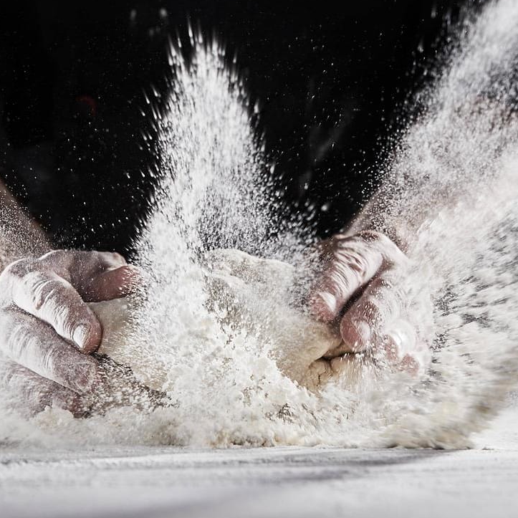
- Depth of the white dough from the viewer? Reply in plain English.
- Approximately 42.7 centimeters.
